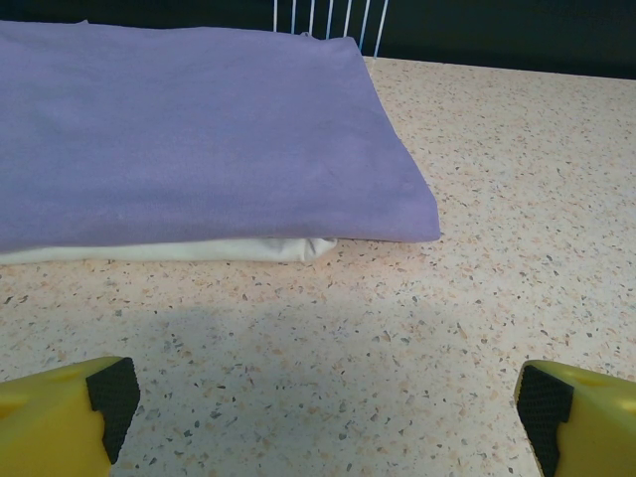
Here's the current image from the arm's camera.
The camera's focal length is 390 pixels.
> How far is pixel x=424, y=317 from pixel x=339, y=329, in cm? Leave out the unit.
4.6
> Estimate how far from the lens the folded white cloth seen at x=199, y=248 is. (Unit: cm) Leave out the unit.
19.5
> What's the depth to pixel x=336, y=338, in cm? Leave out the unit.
18.8
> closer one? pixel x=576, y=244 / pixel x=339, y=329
pixel x=339, y=329
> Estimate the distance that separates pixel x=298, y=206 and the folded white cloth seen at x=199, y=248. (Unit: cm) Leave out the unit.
5.5
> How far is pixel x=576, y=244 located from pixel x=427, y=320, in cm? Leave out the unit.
12.8
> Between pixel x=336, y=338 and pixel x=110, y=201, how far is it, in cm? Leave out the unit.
12.5
